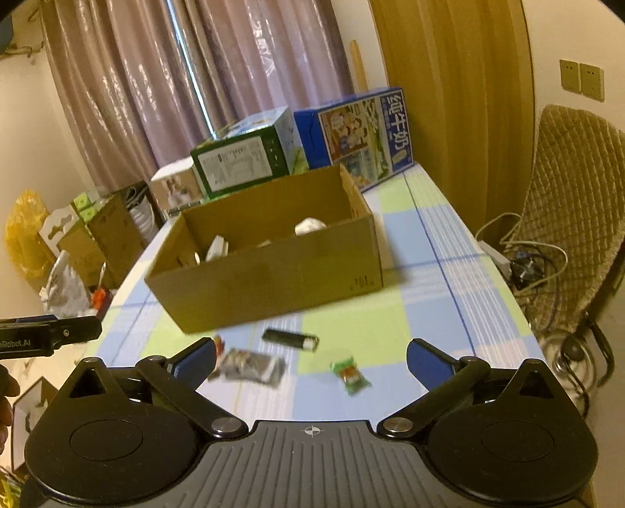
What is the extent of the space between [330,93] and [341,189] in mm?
1150

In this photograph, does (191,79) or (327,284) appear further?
(191,79)

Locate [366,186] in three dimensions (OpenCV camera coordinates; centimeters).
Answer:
(13.0, -20.1, 68.0)

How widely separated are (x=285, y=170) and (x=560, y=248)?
771mm

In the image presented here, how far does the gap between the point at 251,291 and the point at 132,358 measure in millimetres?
274

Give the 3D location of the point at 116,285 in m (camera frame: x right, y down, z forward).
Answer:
(-0.957, 0.072, 1.201)

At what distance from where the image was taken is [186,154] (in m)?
1.58

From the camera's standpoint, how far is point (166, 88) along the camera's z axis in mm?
1285

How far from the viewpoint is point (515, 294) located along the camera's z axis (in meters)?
0.70

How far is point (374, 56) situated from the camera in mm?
678

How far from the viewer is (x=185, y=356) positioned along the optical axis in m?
0.10

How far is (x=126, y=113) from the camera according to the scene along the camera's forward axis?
1.32 meters

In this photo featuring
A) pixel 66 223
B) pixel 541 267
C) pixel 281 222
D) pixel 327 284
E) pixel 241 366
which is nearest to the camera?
pixel 241 366

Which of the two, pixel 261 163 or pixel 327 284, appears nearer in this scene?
pixel 327 284

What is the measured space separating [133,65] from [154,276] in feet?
5.44

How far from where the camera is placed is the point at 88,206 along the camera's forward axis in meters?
1.24

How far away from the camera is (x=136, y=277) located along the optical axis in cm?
65.5

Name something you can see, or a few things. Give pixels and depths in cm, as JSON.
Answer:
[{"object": "green packet", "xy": [350, 376], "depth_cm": 32.1}, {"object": "black lighter-like stick", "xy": [290, 339], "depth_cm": 39.5}]
